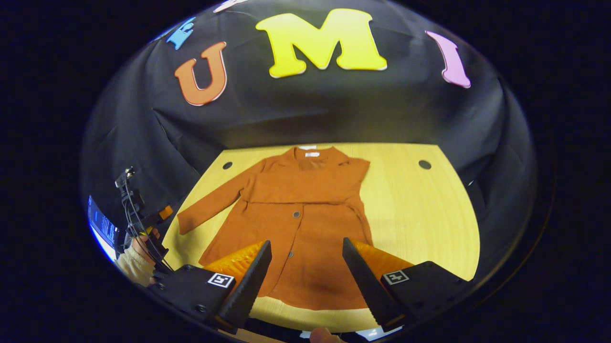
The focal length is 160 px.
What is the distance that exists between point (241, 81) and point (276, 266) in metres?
0.631

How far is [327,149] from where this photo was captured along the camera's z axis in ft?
2.006

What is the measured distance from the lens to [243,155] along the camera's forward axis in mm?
724

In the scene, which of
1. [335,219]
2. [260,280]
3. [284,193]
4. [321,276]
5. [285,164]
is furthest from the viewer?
[285,164]

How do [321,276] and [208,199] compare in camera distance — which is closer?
[321,276]

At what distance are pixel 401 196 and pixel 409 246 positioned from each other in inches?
6.79

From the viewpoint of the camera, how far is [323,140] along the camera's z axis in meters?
0.621

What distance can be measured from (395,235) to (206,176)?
0.817 meters

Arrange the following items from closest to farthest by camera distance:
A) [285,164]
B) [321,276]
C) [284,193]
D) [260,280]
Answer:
[260,280], [321,276], [284,193], [285,164]

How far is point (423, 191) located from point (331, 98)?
1.483ft

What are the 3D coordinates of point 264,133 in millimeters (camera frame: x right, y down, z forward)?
(-179, -203, 611)

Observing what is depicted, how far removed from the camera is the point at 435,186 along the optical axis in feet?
1.252

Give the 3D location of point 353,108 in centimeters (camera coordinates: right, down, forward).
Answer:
(15.9, -25.9, 46.1)

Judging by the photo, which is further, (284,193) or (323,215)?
(284,193)

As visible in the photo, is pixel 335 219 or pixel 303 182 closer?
pixel 335 219

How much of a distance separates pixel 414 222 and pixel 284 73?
2.043ft

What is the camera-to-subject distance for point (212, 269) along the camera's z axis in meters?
0.075

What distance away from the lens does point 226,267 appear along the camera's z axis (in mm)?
83

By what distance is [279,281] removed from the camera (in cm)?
26.0

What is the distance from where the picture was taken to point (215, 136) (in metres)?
0.636

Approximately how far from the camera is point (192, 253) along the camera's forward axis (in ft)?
1.083

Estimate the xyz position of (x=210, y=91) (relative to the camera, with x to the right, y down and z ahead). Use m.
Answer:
(-0.364, -0.361, 0.410)

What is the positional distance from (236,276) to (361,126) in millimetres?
591
